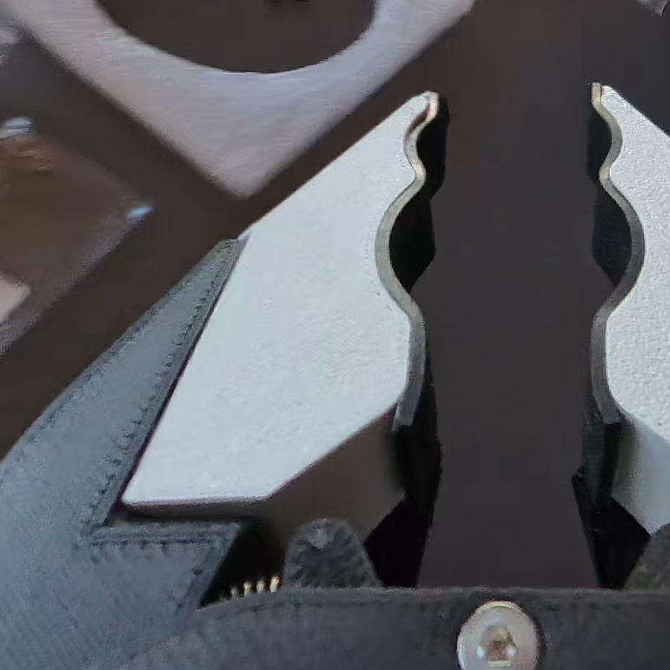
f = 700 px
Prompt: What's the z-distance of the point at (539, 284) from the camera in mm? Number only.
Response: 216

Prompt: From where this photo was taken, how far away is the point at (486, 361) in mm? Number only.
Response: 206

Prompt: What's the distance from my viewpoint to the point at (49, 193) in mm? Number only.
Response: 191

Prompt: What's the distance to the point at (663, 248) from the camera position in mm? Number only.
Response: 84

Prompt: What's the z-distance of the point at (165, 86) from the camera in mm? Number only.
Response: 192

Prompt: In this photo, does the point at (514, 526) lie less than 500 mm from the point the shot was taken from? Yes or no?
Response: yes

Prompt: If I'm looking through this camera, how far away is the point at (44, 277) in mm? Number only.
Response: 186

